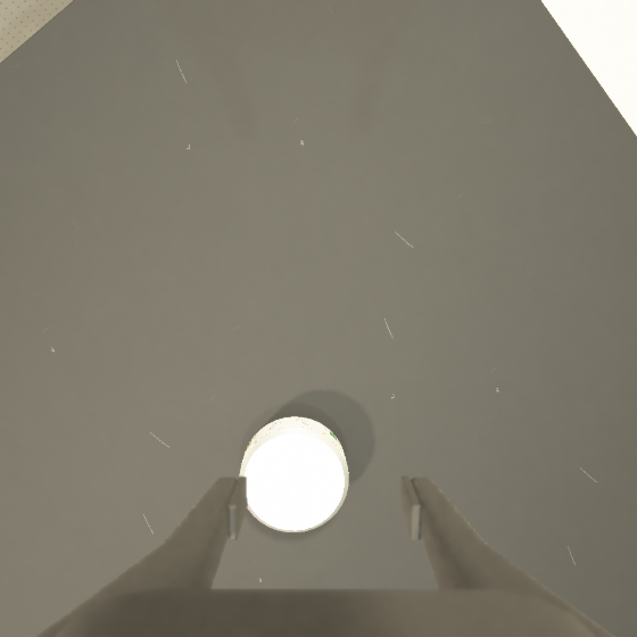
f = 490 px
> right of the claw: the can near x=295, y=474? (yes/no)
no
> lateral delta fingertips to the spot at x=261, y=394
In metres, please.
0.052 m left
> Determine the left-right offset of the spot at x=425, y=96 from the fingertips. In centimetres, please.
8.1 cm right
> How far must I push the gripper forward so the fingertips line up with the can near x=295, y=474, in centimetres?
22.3 cm
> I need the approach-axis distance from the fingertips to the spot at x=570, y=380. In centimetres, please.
27.1 cm
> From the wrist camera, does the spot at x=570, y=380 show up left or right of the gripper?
right
